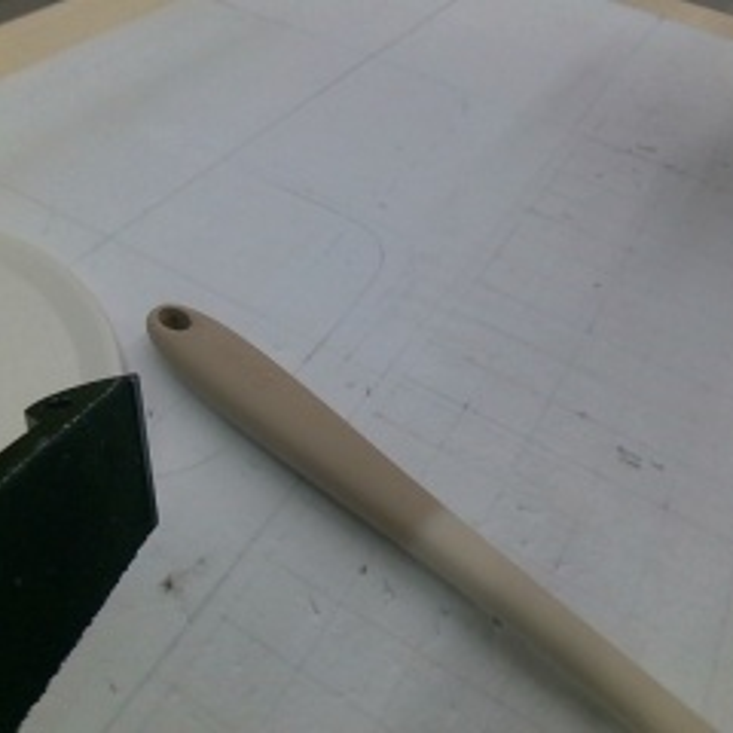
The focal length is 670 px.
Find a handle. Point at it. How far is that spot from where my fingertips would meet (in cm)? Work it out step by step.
Where the fingertips would meet: pixel (457, 410), depth ≈ 11.4 cm
Handle: pixel (239, 383), depth ≈ 20.6 cm
Forward = object depth - fingertip depth = 20.6 - 11.4 = 9.2 cm
Right of the fingertips ≈ -5.9 cm
Down from the fingertips ≈ -0.2 cm
Total distance = sqrt(forward^2 + right^2 + down^2) = sqrt(9.2^2 + (-5.9)^2 + (-0.2)^2) = 10.9 cm
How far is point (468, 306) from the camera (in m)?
0.259
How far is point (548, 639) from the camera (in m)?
0.166
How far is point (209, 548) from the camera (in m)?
0.184
